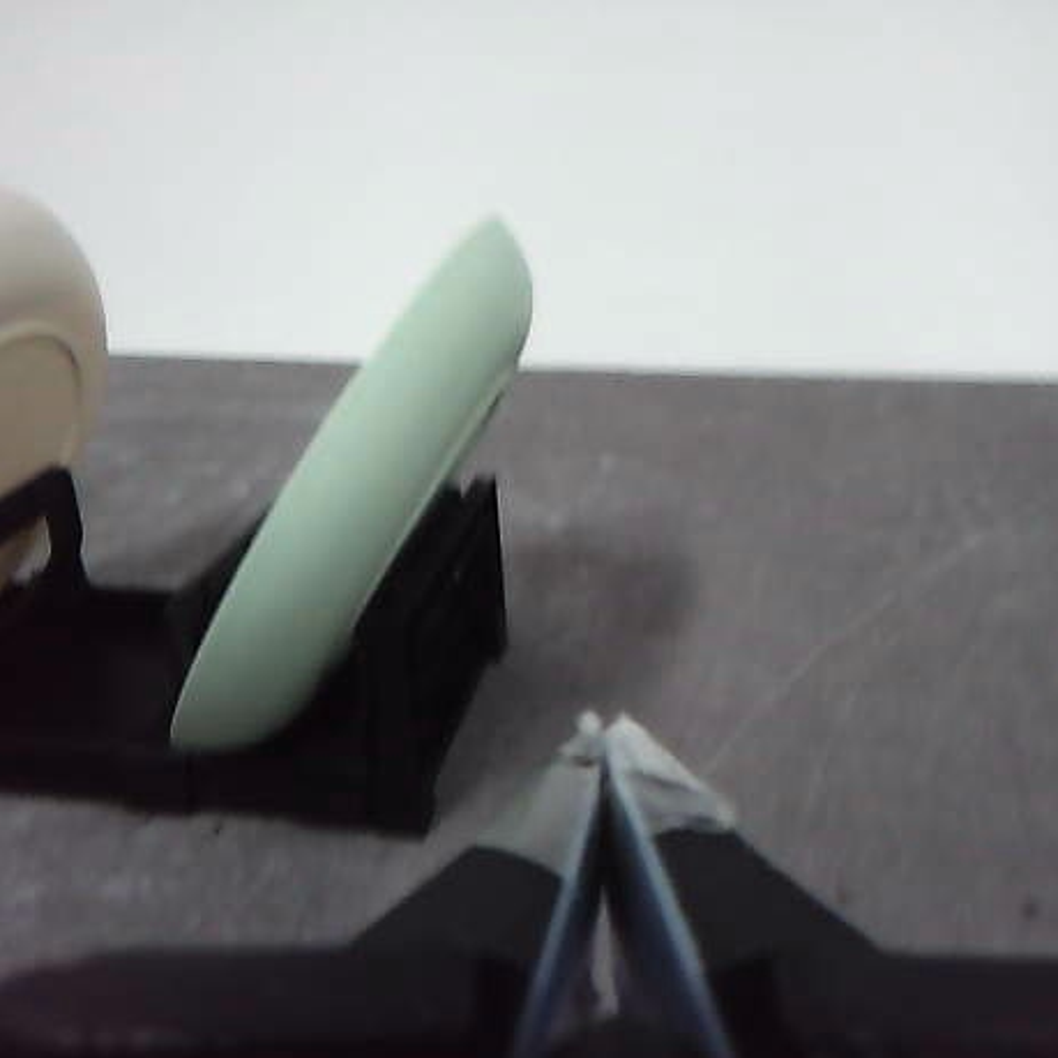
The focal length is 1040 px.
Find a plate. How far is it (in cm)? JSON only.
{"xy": [416, 404], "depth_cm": 26.6}
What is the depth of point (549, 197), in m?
0.74
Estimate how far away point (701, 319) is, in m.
0.76
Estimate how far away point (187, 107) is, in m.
0.74
